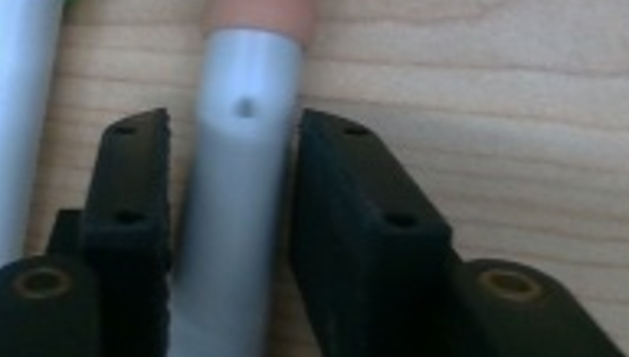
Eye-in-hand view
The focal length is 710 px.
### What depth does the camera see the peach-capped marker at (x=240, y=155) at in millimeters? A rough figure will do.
90

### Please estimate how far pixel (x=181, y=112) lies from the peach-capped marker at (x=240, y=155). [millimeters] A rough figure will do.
29

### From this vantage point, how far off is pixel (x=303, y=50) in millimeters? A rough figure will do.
113

